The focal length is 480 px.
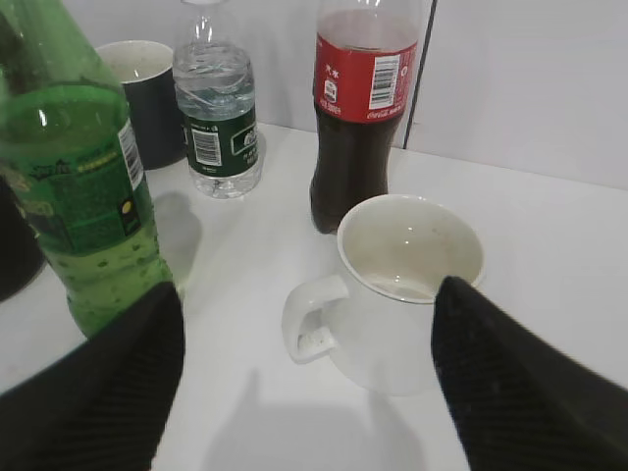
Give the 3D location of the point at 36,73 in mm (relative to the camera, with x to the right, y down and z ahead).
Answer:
(-111, -58, 193)

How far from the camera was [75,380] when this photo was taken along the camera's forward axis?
0.247 feet

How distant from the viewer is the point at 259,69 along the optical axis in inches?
18.68

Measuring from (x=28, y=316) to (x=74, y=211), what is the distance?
13.8 centimetres

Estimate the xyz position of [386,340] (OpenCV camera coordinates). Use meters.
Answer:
(0.034, 0.060, 0.236)

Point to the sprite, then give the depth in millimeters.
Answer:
[79,187], 219 millimeters

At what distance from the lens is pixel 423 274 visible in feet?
1.036

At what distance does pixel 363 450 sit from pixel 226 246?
0.595 feet

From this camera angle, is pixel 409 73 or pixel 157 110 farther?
pixel 157 110

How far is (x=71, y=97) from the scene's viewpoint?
20.2cm

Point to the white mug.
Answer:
(397, 288)

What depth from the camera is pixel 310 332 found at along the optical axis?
273 millimetres

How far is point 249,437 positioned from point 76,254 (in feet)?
0.418

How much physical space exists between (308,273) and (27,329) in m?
0.187

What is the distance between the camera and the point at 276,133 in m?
0.500

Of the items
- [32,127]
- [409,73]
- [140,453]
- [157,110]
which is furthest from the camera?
[157,110]

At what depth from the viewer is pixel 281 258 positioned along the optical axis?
1.177 ft

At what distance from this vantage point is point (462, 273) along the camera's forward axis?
26.2 centimetres

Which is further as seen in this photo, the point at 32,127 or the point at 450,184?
the point at 450,184
